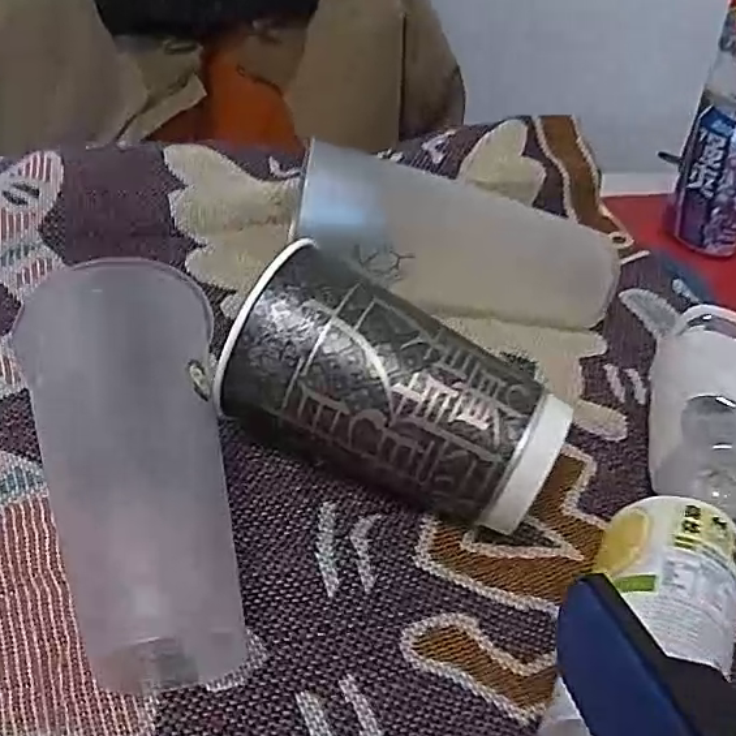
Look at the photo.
**Question:** If a push sent the frosted translucent cup at pixel x=111, y=345 sliding toward the dark metallic cup at pixel x=335, y=369, which direction would it head from the camera's viewpoint, left or right?
**Answer:** right

**Question:** If something were placed exactly halfway between the dark metallic cup at pixel x=335, y=369 and the frosted translucent cup at pixel x=111, y=345, would it appear to the left of the dark metallic cup at pixel x=335, y=369?
**Answer:** yes

